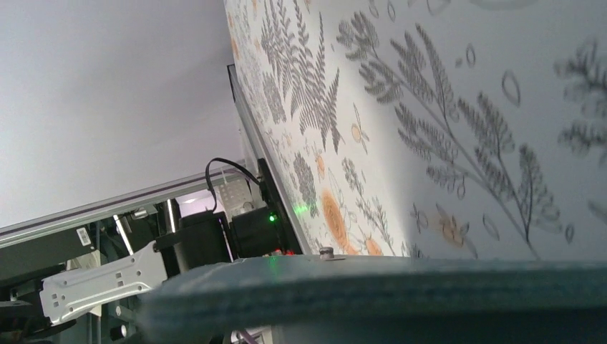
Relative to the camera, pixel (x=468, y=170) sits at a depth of 8.5 centimetres.
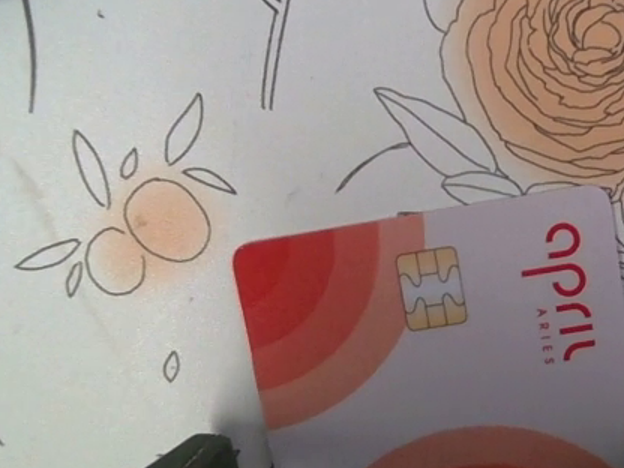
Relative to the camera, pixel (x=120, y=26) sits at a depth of 9.4 centimetres.
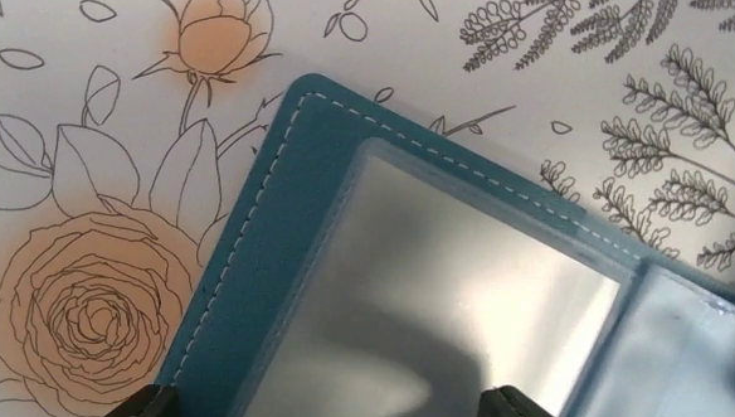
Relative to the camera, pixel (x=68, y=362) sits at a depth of 9.4 centimetres.
